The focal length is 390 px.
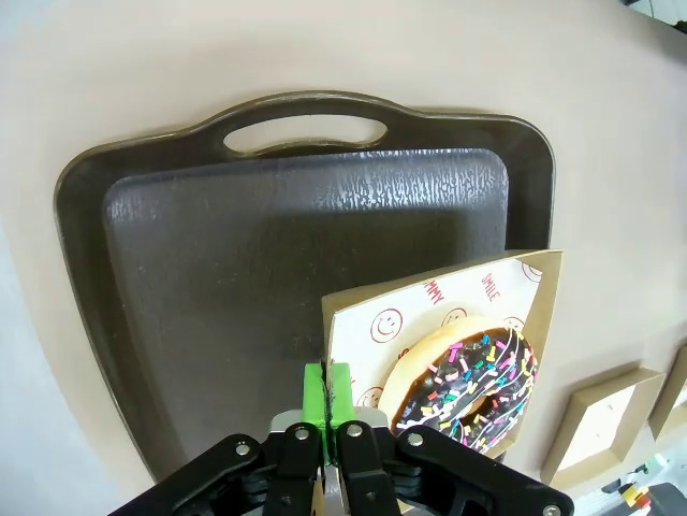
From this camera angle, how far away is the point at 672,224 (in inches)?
10.91

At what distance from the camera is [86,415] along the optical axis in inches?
9.83

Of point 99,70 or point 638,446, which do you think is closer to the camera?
point 99,70

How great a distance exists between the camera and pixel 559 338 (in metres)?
0.292

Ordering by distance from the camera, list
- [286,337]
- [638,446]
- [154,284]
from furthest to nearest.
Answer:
[638,446] → [286,337] → [154,284]

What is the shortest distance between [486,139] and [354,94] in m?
0.092

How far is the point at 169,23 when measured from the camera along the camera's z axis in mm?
175

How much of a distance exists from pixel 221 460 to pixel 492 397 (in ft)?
0.451

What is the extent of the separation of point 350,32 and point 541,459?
439 millimetres

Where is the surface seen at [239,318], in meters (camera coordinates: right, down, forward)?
(-0.060, 0.033, 0.236)

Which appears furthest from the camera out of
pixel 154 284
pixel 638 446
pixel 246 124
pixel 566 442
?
pixel 638 446

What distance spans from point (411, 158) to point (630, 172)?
20.1 cm

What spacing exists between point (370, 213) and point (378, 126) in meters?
0.051

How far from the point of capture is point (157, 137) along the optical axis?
0.173m

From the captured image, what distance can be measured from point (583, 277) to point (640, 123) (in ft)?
0.467

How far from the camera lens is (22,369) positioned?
0.750ft

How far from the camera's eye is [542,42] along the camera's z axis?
207 millimetres

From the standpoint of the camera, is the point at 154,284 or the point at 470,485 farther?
the point at 154,284

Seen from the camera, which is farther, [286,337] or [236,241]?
[286,337]

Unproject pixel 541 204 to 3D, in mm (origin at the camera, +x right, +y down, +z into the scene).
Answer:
(130, -39, 222)

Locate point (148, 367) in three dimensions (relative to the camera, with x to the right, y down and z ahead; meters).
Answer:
(-0.128, 0.069, 0.237)

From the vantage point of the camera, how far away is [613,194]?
254 mm

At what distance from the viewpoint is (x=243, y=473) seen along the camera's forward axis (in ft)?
0.284
